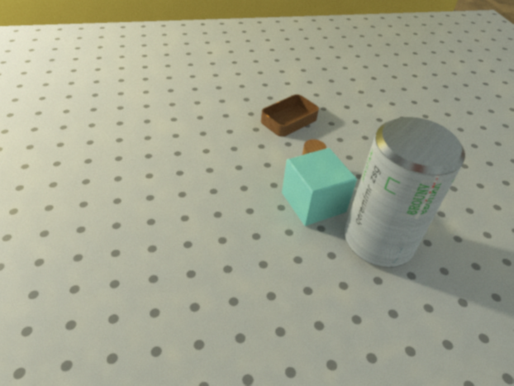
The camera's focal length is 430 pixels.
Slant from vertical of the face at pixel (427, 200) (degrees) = 0 degrees
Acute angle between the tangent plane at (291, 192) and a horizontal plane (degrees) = 90 degrees
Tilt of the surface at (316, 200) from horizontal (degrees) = 90 degrees
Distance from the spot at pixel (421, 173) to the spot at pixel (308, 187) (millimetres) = 108 mm
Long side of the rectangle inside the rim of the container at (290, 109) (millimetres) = 62 mm
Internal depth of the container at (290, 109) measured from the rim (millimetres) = 15 mm
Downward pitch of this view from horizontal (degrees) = 46 degrees
